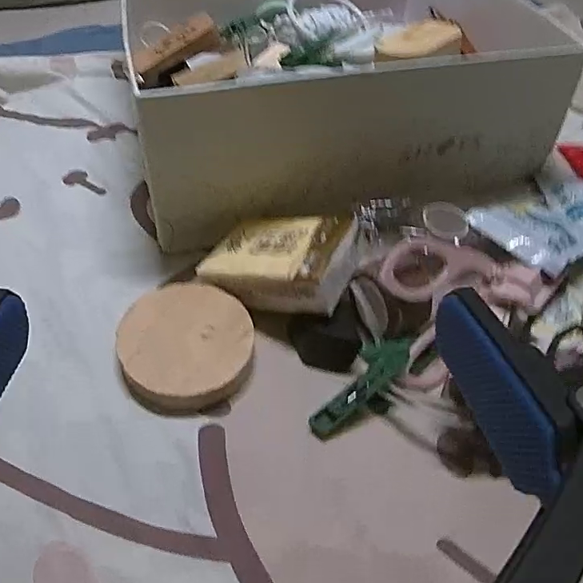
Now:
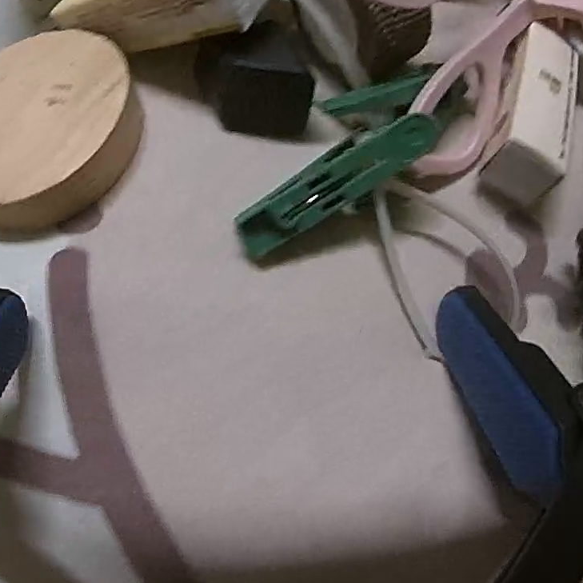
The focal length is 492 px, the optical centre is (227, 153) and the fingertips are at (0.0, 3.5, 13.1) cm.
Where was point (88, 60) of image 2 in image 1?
[227, 313]
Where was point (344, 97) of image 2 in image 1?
[372, 349]
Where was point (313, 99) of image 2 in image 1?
[359, 352]
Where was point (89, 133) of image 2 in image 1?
[231, 362]
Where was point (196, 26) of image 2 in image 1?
[300, 307]
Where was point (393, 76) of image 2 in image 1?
[401, 337]
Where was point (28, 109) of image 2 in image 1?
[187, 337]
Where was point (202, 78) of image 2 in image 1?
[292, 331]
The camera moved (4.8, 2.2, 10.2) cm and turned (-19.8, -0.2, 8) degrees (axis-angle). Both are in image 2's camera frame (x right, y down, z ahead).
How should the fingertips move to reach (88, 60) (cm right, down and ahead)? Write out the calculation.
Match in image 1: (227, 313)
Lens distortion: small
With the camera's turn undone = (227, 313) rotated by (19.8, 0.2, -8) degrees = (238, 137)
Disparity in x = 238 − 88 = 150 px
Pixels from centre = 238 − 227 = 11 px
Depth = (focal length × move right − pixels from centre × move ahead) ÷ disparity = (492 × 4.8 − 11 × 10.2) ÷ 150 = (2361.6 − 112.2) ÷ 150 = 2249.4 ÷ 150 = 15.0 cm
Right of the camera ≈ -4.4 cm
Down from the camera ≈ -3.0 cm
Offset = (right, down, depth) − fingertips = (-4.4, -3.0, 15.0) − (0.0, 3.5, 13.1) = (-4.4, -6.5, 1.9) cm
Between the fingers? no
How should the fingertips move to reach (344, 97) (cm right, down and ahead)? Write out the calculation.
Match in image 1: (372, 349)
Lens distortion: too large to triangulate
Estimated depth ≈ 12.6 cm
Right of the camera = (x − centre x) × depth ÷ focal length = (344 − 227) × 12.6 ÷ 492 = 3.0 cm
Down from the camera = (y − centre y) × depth ÷ focal length = (97 − 153) × 12.6 ÷ 492 = -1.4 cm
Offset = (right, down, depth) − fingertips = (3.0, -1.4, 12.6) − (0.0, 3.5, 13.1) = (3.0, -4.9, -0.5) cm
Between the fingers? no
